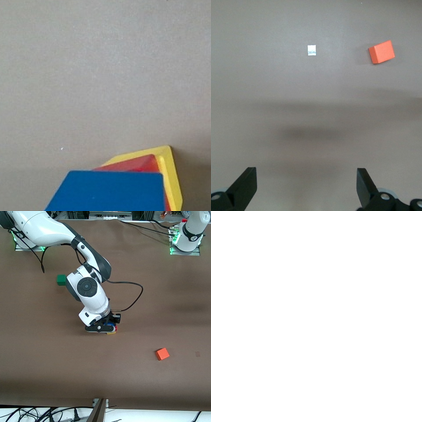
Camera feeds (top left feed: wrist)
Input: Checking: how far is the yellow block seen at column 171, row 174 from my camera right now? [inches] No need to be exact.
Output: Depth: 10 in.
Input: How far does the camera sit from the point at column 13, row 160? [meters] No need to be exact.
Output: 0.32 m.
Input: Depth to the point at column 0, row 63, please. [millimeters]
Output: The camera is 320 mm from the point at column 0, row 63.
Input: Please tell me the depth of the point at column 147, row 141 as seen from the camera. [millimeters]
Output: Its depth is about 283 mm.
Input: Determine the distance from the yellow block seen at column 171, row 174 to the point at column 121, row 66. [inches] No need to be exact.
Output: My estimate is 4 in.
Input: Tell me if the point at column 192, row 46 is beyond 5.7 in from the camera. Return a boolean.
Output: true
